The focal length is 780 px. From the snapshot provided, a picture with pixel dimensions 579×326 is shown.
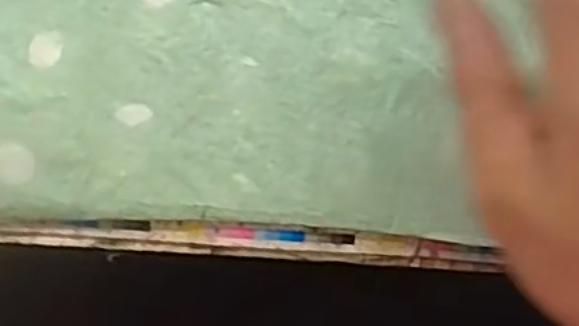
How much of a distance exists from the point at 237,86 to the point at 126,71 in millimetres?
43

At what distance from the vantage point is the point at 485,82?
0.737 feet

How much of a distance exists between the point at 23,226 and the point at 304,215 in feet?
0.35

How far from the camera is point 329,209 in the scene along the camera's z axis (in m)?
0.31

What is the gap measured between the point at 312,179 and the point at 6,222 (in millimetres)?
116

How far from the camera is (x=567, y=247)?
0.683 feet

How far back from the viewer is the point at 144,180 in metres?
0.32

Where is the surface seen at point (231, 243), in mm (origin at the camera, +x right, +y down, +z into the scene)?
(-21, 31, 319)

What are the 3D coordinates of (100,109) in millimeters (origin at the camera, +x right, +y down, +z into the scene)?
(-72, -22, 319)

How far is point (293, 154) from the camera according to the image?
0.31m

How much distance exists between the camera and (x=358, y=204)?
0.31m

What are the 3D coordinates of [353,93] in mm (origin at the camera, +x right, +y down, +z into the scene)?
(26, -28, 311)

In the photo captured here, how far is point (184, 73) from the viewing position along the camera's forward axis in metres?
0.32

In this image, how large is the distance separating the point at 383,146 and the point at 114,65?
4.33 inches

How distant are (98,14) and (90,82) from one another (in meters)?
0.03

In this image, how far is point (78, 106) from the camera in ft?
1.05

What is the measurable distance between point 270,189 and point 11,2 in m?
0.13

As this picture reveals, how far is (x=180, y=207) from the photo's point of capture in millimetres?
312
